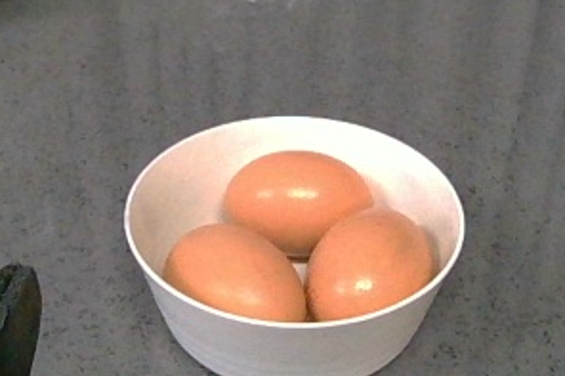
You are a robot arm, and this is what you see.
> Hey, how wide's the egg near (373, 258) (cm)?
about 4.6 cm
